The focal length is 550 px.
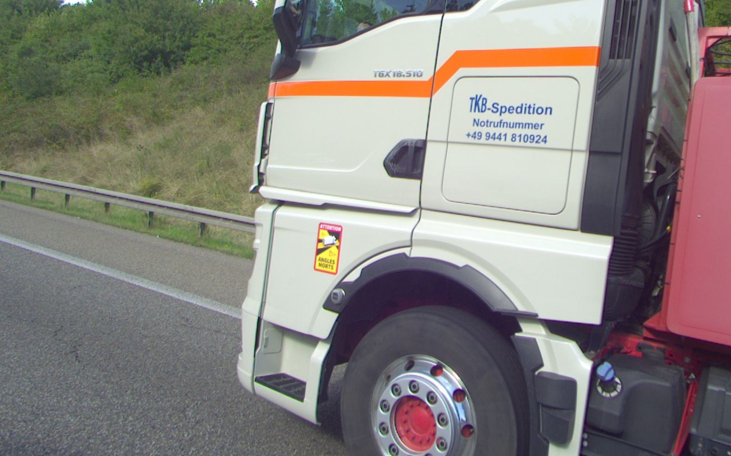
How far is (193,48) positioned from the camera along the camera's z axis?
37.0 m

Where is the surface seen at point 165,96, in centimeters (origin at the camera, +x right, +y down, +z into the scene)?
(-985, -635, 2867)

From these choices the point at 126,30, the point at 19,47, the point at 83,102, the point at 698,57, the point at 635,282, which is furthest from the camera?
the point at 19,47

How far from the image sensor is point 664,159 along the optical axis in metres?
2.00

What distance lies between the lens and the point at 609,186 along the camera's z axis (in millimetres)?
2112

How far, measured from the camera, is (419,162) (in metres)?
2.64

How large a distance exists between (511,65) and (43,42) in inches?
2177

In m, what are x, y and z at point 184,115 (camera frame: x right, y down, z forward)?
(-8.61, -5.25, 27.57)

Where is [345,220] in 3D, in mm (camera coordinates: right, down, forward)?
(-98, -42, 2915)

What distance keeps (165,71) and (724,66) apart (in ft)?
122

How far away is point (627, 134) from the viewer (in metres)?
2.08

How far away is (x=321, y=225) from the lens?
118 inches

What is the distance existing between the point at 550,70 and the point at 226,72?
32315 mm

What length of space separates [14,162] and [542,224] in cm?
2871

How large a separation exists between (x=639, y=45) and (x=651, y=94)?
0.20 metres

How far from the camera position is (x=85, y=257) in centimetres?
907

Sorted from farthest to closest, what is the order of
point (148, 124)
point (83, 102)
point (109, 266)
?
point (83, 102) → point (148, 124) → point (109, 266)

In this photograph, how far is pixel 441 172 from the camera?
256 centimetres

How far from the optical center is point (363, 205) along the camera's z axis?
283cm

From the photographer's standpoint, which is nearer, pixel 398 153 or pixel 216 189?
pixel 398 153

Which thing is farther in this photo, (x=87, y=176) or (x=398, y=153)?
(x=87, y=176)

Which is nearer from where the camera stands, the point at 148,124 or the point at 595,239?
the point at 595,239

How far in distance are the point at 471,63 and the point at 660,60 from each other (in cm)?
82
